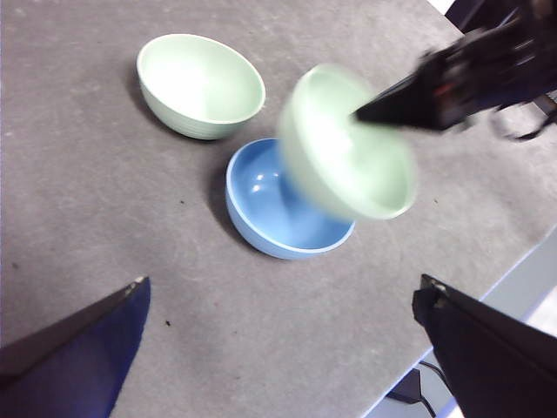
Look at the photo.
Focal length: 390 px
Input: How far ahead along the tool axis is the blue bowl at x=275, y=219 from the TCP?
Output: The blue bowl: 10.9 inches.
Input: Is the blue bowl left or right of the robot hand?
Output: Easy: left.
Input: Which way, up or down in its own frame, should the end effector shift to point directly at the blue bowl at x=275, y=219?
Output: It's down.
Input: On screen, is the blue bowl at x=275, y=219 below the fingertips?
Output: No.
